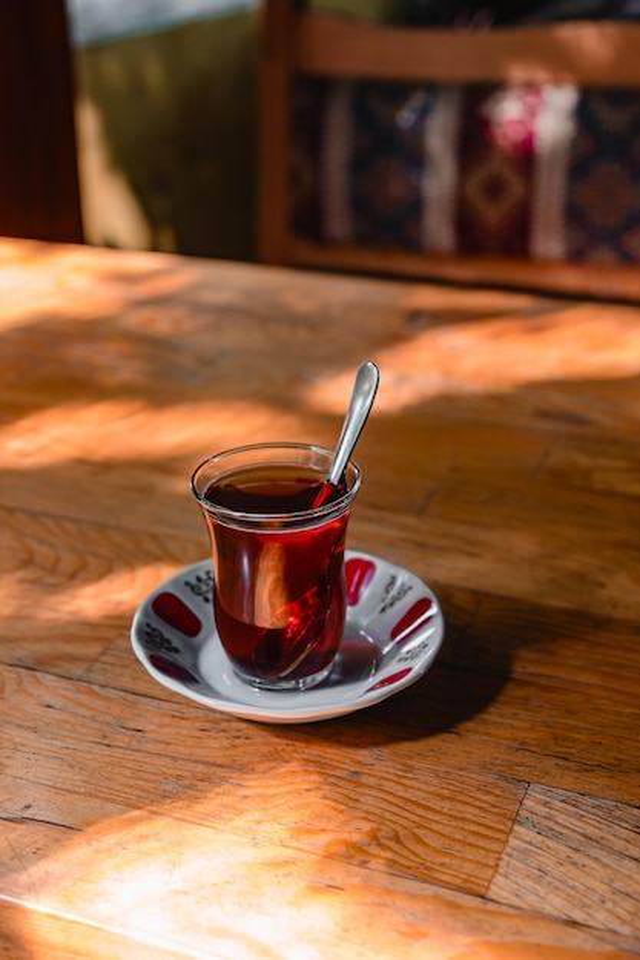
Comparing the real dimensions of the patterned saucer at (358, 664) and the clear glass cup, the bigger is the patterned saucer.
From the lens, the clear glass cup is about 609mm away.
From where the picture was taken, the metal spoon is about 650mm away.
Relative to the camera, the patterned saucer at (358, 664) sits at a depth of 631mm.
